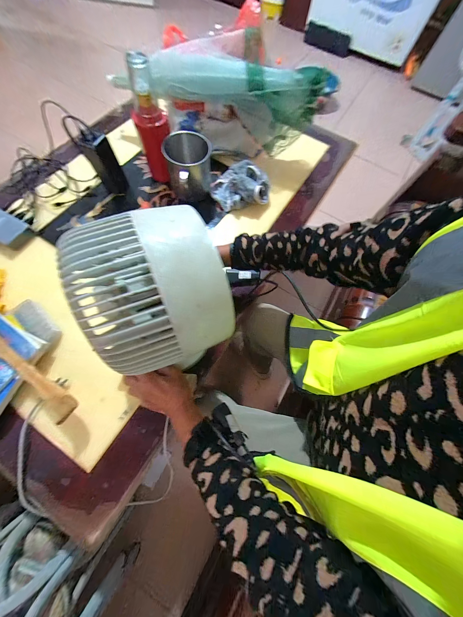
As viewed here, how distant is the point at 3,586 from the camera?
354mm

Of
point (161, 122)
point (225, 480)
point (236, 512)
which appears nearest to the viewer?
point (236, 512)

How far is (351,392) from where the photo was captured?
9.55 inches

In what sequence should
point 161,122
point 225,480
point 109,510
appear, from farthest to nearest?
point 161,122, point 109,510, point 225,480

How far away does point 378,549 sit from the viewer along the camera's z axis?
14.2 centimetres

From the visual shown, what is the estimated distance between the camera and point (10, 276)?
19.02 inches

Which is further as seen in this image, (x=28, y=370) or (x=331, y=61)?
(x=331, y=61)

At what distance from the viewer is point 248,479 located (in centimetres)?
25.4

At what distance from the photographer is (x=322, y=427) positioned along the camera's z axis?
0.913 ft

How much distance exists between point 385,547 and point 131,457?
1.336 ft

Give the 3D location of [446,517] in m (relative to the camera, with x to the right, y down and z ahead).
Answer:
(0.120, 0.117, 0.111)

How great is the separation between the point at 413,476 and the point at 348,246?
0.805 feet

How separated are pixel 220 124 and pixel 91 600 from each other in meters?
1.283

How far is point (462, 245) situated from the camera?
0.151 metres

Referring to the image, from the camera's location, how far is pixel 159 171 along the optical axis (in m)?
0.587

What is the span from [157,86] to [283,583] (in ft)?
3.119

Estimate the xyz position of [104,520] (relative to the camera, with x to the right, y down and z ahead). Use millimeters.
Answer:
(-223, 372, 349)

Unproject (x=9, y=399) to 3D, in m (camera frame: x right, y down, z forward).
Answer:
(-0.437, 0.178, 0.390)

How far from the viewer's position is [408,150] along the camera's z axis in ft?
4.590

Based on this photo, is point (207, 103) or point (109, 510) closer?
point (109, 510)

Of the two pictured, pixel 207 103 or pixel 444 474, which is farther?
pixel 207 103

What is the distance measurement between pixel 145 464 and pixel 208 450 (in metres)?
0.200

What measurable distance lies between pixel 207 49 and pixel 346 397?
85.2 centimetres
